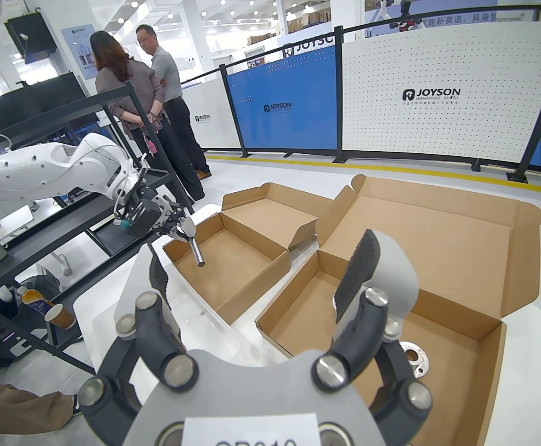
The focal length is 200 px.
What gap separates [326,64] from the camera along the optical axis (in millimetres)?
1725

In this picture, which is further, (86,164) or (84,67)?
(84,67)

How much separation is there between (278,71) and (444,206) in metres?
2.158

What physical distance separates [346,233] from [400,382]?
414 mm

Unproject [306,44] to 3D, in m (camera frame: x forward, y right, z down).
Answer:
(1.932, 0.448, -1.747)

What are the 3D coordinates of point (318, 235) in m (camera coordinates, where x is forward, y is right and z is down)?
(0.439, 0.121, 0.036)

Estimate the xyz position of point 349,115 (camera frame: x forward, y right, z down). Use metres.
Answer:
(1.832, 0.816, -0.970)

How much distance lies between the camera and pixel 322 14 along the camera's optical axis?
254.0cm

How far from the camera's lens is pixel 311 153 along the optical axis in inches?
89.10

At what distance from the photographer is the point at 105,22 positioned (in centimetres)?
268.7

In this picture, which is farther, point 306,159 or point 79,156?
point 306,159

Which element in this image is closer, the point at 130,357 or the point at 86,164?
the point at 130,357

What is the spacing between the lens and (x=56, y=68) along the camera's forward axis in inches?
93.52

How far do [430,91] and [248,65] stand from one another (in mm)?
1789

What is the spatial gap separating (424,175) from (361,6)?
2103mm

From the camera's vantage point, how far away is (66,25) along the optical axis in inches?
85.13

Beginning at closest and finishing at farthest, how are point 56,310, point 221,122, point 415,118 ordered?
point 56,310
point 415,118
point 221,122

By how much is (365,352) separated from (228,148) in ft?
10.600

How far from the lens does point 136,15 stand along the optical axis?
2.924m

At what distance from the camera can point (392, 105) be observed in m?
1.612

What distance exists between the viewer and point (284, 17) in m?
2.839

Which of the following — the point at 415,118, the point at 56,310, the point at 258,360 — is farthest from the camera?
the point at 415,118

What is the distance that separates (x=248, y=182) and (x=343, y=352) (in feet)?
7.078
